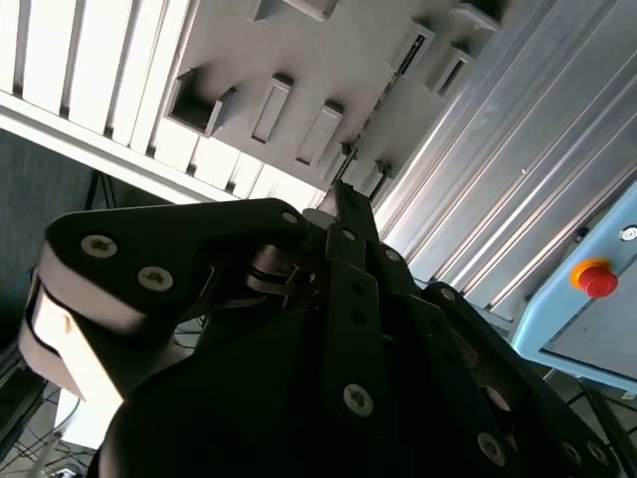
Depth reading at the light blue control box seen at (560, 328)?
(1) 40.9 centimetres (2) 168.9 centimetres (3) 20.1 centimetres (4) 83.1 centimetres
1
